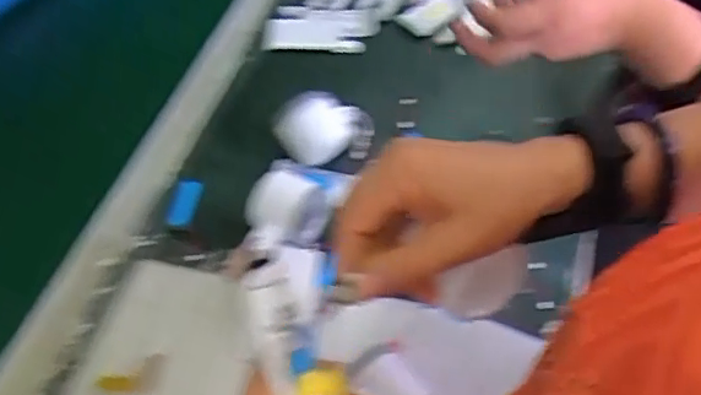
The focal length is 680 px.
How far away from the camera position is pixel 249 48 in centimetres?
77.0

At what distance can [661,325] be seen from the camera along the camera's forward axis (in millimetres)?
253

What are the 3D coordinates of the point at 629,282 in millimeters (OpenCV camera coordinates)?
(115, 35, 281)

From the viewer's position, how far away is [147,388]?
54.3cm

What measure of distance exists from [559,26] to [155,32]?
1.492ft

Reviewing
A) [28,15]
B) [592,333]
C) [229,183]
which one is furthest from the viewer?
[28,15]

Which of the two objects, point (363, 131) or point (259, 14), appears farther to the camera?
point (259, 14)

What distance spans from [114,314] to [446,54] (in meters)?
0.45

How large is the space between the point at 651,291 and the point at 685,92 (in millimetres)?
422

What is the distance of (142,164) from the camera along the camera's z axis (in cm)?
75.2

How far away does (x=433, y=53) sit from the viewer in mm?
769

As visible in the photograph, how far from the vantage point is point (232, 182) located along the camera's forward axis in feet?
2.14

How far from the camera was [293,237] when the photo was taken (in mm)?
610

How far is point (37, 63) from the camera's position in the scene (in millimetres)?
737

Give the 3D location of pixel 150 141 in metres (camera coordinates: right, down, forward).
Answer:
(-0.227, -0.063, 0.769)

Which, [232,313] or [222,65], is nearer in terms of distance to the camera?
[232,313]

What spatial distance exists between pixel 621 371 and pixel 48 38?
2.251ft

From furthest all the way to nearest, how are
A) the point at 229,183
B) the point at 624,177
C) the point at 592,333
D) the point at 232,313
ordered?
the point at 229,183, the point at 232,313, the point at 624,177, the point at 592,333

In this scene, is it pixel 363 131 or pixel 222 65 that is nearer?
pixel 363 131

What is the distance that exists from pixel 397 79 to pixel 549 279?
273mm

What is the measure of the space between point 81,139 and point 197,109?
14.5cm

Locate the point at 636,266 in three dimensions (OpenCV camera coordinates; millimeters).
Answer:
(120, 29, 284)

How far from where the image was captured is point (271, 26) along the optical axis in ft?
2.55
